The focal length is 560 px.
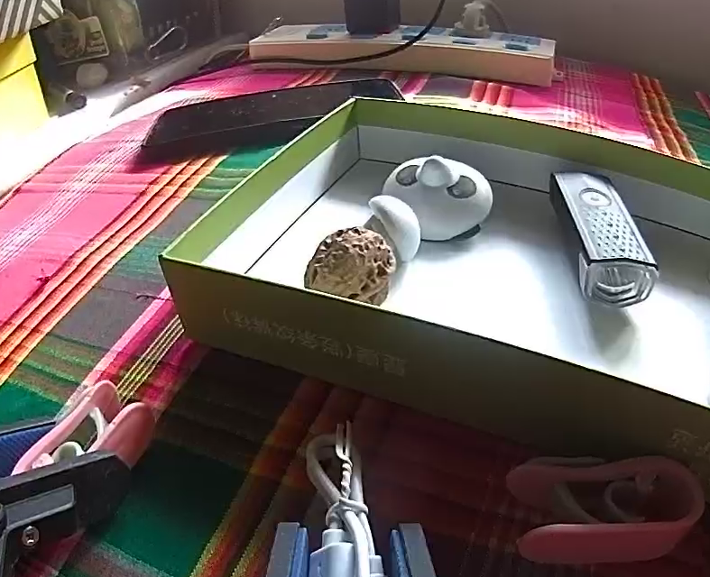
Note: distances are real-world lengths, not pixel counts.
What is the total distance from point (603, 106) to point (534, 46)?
3.09 inches

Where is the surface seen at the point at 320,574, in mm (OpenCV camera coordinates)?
(-7, 57, 100)

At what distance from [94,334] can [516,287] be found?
0.519 feet

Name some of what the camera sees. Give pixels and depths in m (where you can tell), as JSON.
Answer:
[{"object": "white earbud case", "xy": [437, 185], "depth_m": 0.218}, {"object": "walnut", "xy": [352, 268], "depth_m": 0.168}, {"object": "coiled white USB cable", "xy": [347, 563]}, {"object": "green-walled box", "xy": [528, 361], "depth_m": 0.124}, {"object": "black bike light", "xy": [604, 243], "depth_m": 0.179}]

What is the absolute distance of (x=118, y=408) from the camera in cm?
15.5

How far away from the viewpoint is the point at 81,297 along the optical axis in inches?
8.45

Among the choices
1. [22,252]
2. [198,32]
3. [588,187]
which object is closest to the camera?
[588,187]

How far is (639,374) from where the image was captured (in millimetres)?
161

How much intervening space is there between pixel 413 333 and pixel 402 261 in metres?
0.08

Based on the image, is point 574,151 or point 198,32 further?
point 198,32

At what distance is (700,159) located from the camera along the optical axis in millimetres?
301

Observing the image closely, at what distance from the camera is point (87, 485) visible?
0.12 meters

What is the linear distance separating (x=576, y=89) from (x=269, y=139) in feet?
0.81

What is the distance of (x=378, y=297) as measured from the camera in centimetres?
17.9

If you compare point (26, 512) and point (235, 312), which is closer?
point (26, 512)

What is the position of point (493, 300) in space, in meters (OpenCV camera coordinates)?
(0.048, 0.003, 0.190)

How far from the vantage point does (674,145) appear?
1.039ft

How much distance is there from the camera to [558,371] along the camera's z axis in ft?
0.40
